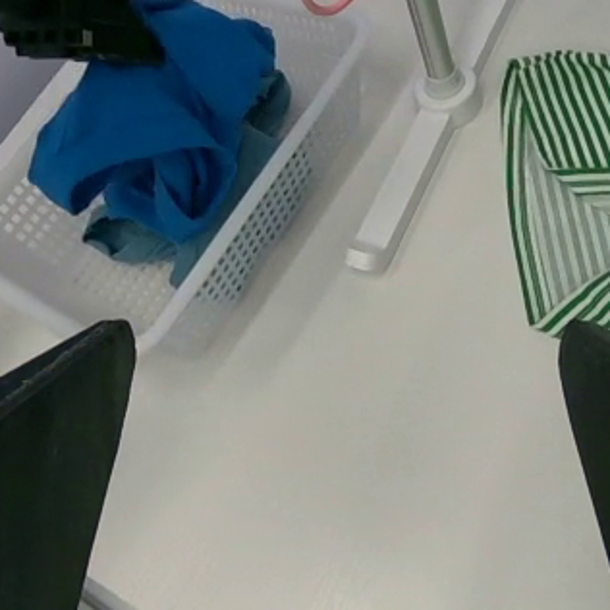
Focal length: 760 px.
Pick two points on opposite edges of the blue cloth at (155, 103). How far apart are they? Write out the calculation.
Actual size ≈ 17.5 cm
Endpoints: (116, 218), (191, 1)
Size in the image = √((191 - 116)² + (218 - 1)²) = 230 px
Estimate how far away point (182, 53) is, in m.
0.555
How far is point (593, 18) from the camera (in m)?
0.682
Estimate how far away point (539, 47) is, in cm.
68.4
